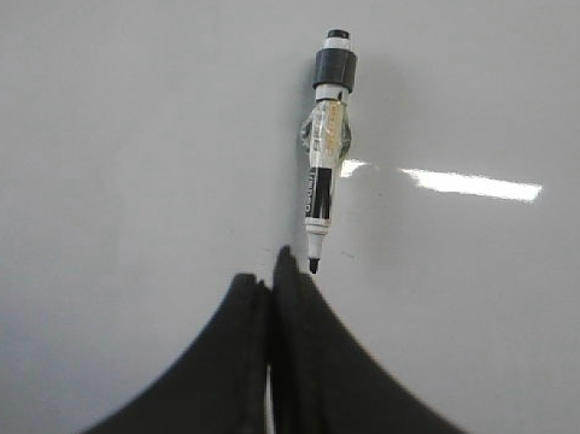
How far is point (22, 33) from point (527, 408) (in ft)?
1.261

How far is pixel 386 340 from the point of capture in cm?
35.9

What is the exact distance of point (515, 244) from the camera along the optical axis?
0.357 meters

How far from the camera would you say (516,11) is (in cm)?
35.9

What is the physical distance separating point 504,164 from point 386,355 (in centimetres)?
13.4

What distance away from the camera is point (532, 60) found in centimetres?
35.9

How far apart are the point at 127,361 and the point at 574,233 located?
0.277m

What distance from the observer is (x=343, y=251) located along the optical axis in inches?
14.19

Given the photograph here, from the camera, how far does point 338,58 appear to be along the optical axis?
0.336 metres

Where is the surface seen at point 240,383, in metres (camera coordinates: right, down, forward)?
(-0.007, 0.022, 0.080)

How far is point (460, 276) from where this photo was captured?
358mm

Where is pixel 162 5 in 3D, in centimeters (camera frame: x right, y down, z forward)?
(-8.1, -13.5, 36.9)

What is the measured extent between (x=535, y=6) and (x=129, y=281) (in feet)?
0.983

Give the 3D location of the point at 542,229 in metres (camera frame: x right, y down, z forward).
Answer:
(0.149, 0.007, 0.356)

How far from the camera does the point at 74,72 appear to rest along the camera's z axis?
370 mm

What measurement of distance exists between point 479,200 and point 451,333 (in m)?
0.080

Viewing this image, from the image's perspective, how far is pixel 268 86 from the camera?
14.33 inches

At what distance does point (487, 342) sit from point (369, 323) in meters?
0.069
